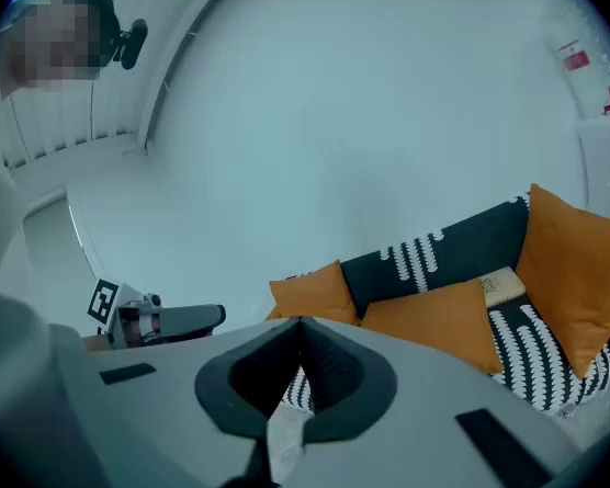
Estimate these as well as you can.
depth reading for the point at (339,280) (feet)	2.8
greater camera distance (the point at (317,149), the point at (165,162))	point at (165,162)
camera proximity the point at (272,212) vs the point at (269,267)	point at (272,212)
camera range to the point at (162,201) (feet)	4.4
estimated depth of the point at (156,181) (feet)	4.2
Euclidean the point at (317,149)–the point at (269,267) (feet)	2.8
